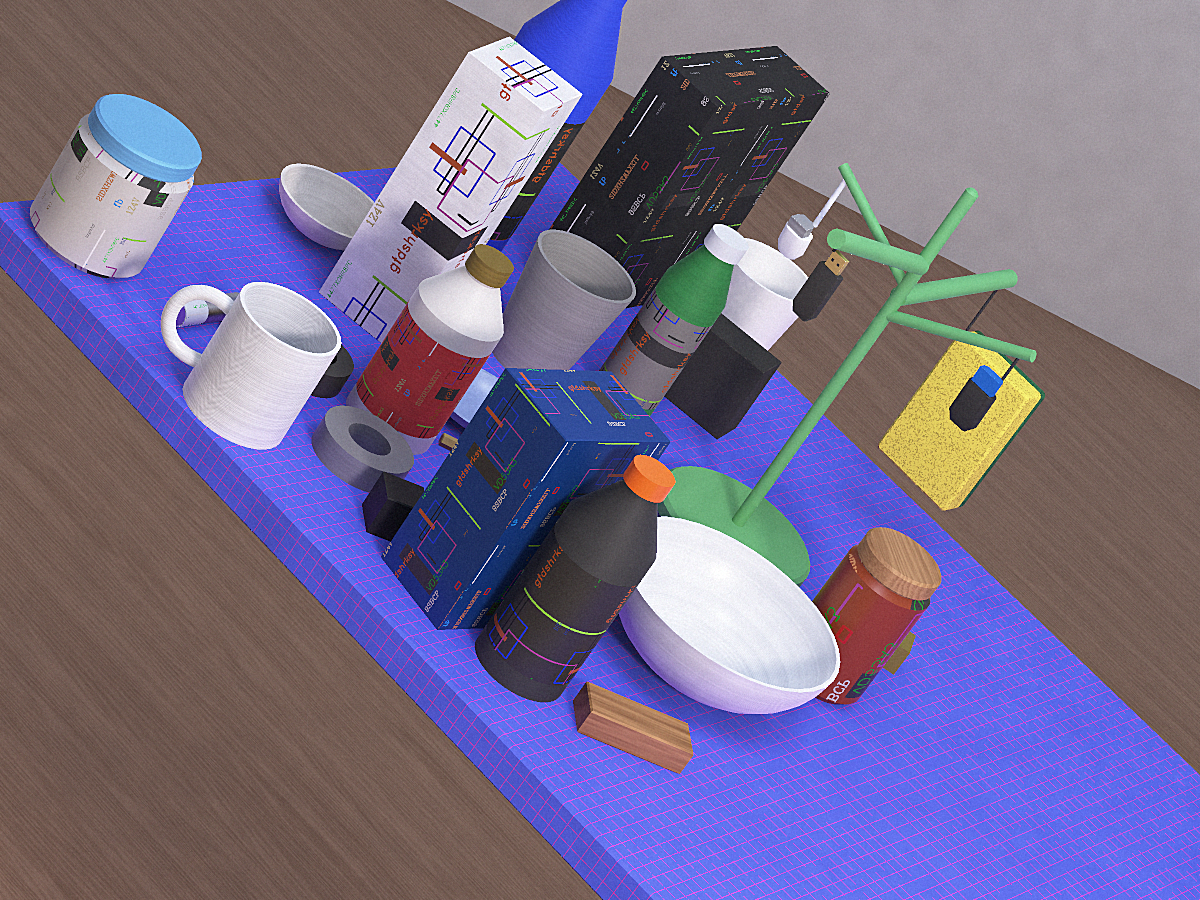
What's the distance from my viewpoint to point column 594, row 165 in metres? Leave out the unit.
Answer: 2.90
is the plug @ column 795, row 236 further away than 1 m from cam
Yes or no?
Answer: Yes
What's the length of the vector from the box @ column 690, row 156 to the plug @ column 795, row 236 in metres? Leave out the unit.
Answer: 0.18
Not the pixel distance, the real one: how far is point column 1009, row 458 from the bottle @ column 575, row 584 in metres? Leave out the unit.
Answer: 3.11
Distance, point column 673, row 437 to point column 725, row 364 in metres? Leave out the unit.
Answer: 0.07
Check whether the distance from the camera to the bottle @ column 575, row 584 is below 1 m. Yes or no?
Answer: No
